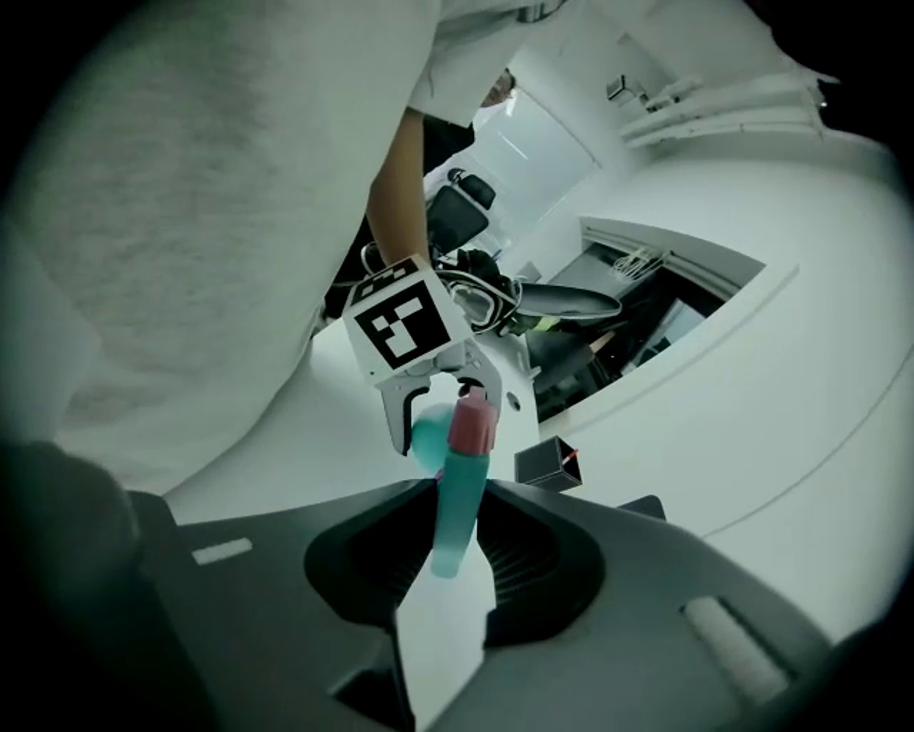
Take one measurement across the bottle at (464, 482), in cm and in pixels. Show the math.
Real span ~ 2.0 cm
Edge pixels: (440, 478), (484, 487)
Span in the image = sqrt((484 - 440)**2 + (487 - 478)**2) = 45 px
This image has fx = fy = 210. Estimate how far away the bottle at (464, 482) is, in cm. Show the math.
Distance = focal length * real span / span in the image = 210 * 2.0 / 45 = 9.3 cm
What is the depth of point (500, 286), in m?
0.653
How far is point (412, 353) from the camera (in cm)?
16.0
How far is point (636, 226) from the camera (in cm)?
101.6
